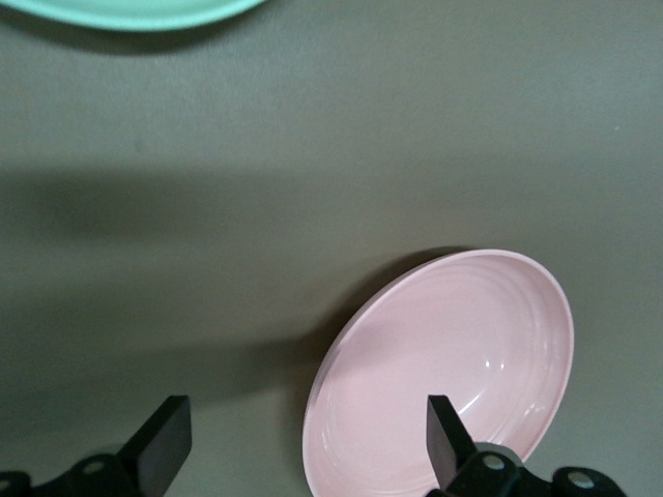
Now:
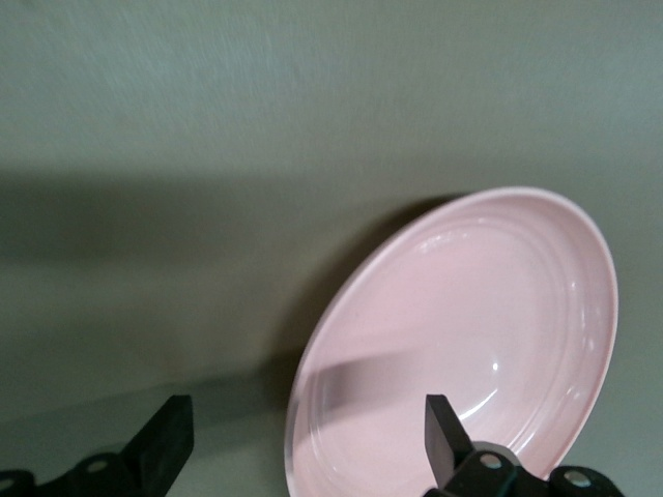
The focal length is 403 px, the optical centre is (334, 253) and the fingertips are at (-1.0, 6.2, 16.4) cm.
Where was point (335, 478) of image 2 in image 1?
[339, 465]
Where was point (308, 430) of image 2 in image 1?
[320, 427]
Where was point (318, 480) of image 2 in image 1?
[327, 466]
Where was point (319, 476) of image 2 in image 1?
[327, 462]
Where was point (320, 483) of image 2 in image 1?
[328, 468]
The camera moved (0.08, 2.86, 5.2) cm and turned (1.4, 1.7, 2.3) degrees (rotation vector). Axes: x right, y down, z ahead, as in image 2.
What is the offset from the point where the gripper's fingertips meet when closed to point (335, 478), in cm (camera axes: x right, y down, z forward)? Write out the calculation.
Same point in image 1: (339, 465)
Lens distortion: small
Without the rotation = (339, 465) rotated by (-1.4, -1.7, -2.3) degrees = (336, 478)
Shift in x = 336 - 335 = 1 px, too small to triangulate
Depth ~ 19.0 cm
Right of the camera ~ 0.0 cm
Down from the camera ~ 10.8 cm
From the fingertips = (right, down, depth) - fingertips = (0.0, 10.8, 19.0) - (-1.0, 6.2, 16.4) = (1.0, 4.6, 2.6) cm
Between the fingers? no
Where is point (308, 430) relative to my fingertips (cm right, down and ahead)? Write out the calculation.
Same point in image 1: (320, 427)
Lens distortion: small
Without the rotation = (320, 427) rotated by (-1.4, -1.7, -2.3) degrees = (315, 440)
Shift in y = 440 - 430 = 10 px
Pixels from centre = 440 - 253 = 187 px
Depth = (focal length * move down - pixels from centre * move ahead) / shift = (403 * 2.86 - 187 * 5.2) / 10 = (1152.58 - 972.4) / 10 = 180.18 / 10 = 18.0 cm
Right of the camera = (x - centre x) * depth / focal length = (308 - 334) * 18.0 / 403 = -1.2 cm
Down from the camera = (y - centre y) * depth / focal length = (430 - 253) * 18.0 / 403 = 7.9 cm
From the fingertips = (right, down, depth) - fingertips = (-1.2, 7.9, 18.0) - (-1.0, 6.2, 16.4) = (-0.2, 1.7, 1.6) cm
Between the fingers? maybe
